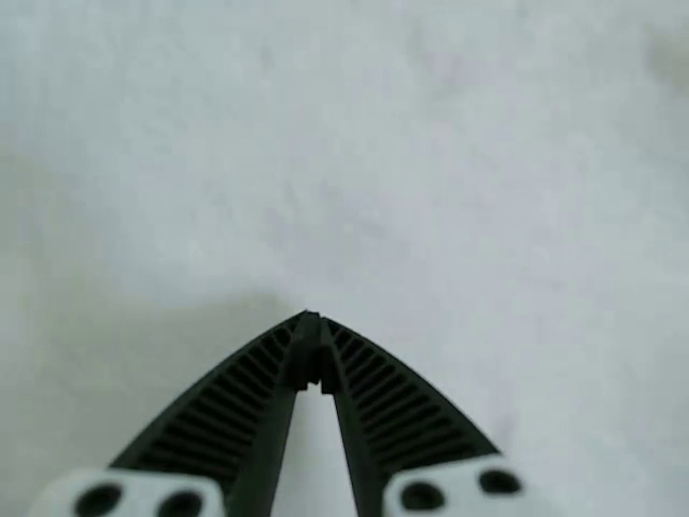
Using depth, how far is the spot at pixel x=476, y=380 from the spot at pixel x=146, y=169? Tell me briefly.

It's about 4.6 inches.

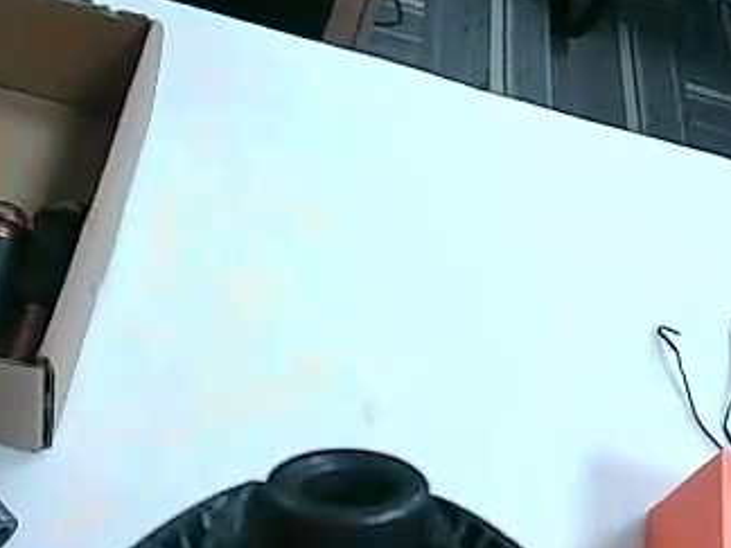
Using depth, how far is the spot at pixel x=328, y=422 from the spot at pixel x=265, y=420? Tell me briefly.

It's about 0.9 inches.

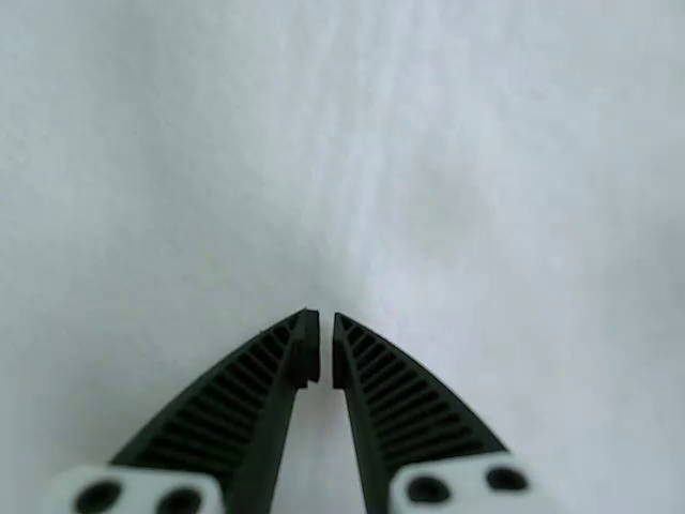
Using depth, how far is the spot at pixel x=423, y=408 from the spot at pixel x=559, y=313? Tell me briefly.

It's about 2.2 inches.

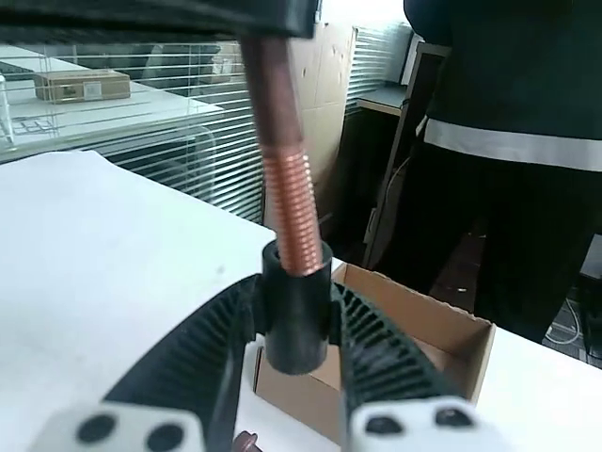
Using depth, how far is the spot at pixel x=280, y=134 from the spot at pixel x=272, y=17? Tell me briefly.

It's about 1.2 inches.

